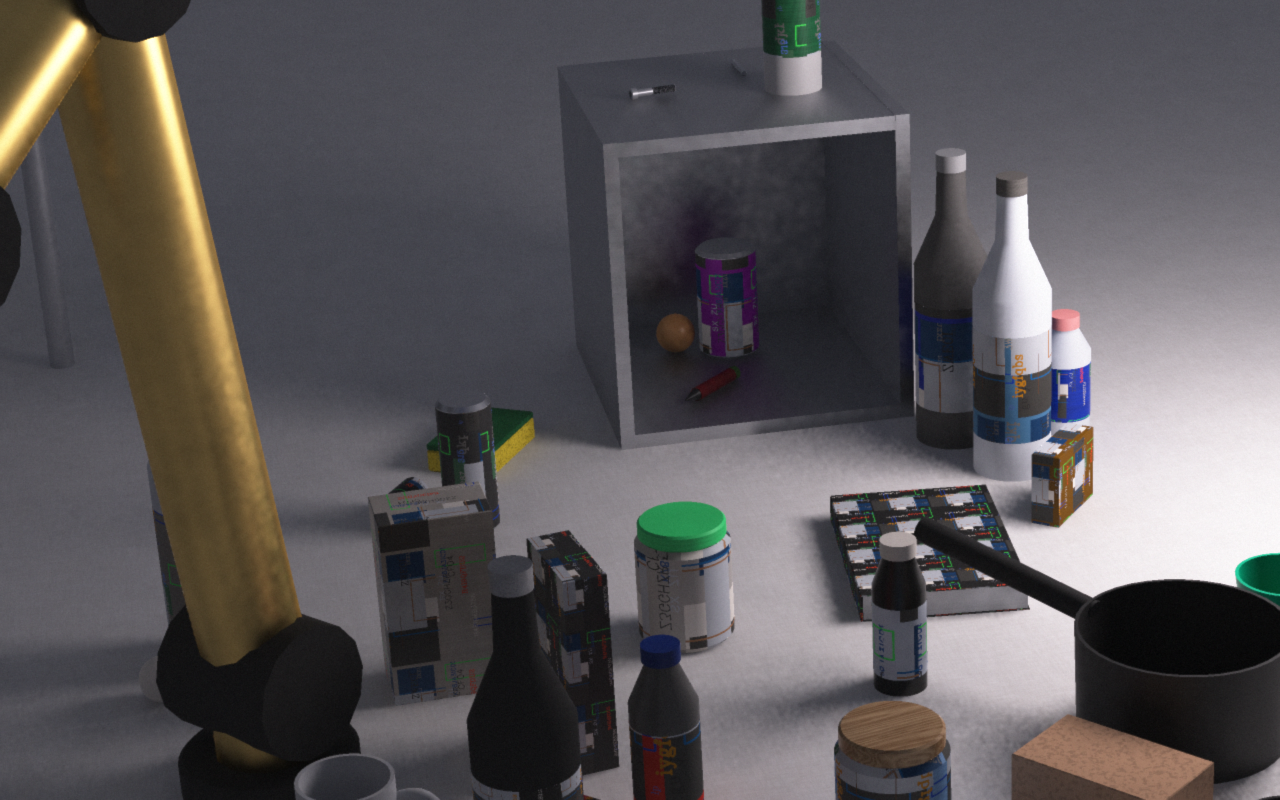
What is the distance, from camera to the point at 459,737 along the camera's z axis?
214.2 centimetres

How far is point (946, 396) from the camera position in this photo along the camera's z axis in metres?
2.622

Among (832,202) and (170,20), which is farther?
(832,202)

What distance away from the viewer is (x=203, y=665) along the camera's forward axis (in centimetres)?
200.9

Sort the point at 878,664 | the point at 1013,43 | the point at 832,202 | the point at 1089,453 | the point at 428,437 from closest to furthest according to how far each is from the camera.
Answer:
the point at 878,664
the point at 1089,453
the point at 428,437
the point at 832,202
the point at 1013,43

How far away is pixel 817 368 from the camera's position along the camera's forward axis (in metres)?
2.832

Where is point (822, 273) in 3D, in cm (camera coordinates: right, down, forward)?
(21.0, -14.5, 300.1)

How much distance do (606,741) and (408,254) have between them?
1.360m

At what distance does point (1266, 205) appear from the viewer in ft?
10.888

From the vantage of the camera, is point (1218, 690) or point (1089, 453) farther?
point (1089, 453)

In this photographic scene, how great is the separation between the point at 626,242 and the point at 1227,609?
102.6cm

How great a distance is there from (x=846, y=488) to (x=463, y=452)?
384 mm

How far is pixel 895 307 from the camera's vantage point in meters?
2.697

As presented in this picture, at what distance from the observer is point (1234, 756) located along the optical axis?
2.003 meters

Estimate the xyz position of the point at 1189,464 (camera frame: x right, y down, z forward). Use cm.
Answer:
(54.2, 6.4, 257.6)

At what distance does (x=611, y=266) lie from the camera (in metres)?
2.614

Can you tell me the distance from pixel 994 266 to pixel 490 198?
116.9 centimetres

